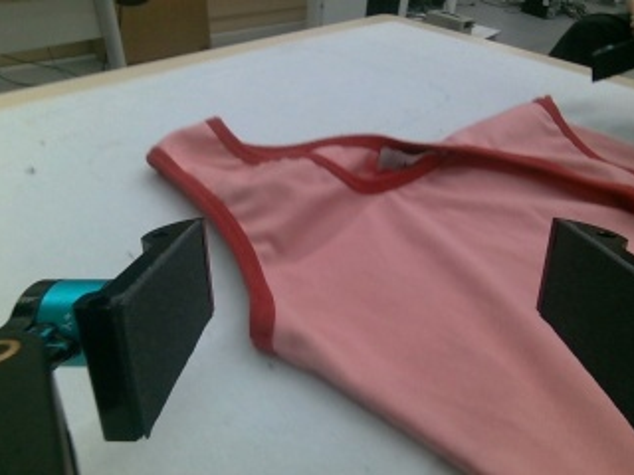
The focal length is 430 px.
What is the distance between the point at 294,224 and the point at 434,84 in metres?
0.285

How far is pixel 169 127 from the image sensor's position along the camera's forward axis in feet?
0.996

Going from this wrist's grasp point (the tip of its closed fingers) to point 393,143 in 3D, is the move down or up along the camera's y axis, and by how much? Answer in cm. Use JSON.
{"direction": "up", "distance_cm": 6.7}

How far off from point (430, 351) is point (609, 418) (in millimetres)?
67

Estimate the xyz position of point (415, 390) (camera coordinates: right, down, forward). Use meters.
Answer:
(0.036, 0.056, 0.156)

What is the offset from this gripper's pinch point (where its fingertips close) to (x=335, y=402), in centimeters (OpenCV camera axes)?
(-0.8, 5.1, 3.8)

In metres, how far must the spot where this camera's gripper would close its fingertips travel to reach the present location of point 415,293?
0.088

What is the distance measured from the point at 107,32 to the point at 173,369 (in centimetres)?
178.3

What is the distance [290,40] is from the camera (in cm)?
49.3

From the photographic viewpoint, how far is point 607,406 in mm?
153

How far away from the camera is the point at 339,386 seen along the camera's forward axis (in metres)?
0.156

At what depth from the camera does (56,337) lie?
76 millimetres

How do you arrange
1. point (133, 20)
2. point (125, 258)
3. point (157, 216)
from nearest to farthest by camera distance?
point (125, 258) < point (157, 216) < point (133, 20)

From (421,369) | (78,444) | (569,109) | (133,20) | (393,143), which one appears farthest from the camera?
(133,20)

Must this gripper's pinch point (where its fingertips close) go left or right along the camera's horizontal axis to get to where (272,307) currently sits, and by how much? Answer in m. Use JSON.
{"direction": "left", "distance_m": 0.032}

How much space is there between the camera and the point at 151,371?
7.6 centimetres

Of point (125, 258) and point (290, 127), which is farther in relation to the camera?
point (290, 127)

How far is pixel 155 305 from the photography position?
0.078 metres

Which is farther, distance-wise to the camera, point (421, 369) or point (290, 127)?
point (290, 127)

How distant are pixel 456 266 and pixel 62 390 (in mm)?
172

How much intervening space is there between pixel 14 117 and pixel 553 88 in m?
0.487

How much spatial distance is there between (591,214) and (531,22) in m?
2.931

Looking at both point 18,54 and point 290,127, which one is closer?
point 290,127

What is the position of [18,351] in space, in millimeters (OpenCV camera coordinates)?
(-42, 16, 63)

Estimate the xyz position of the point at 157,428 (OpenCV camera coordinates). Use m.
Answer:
(-0.051, 0.062, 0.140)

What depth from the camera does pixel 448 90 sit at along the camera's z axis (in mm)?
412

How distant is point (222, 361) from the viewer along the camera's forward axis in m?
0.161
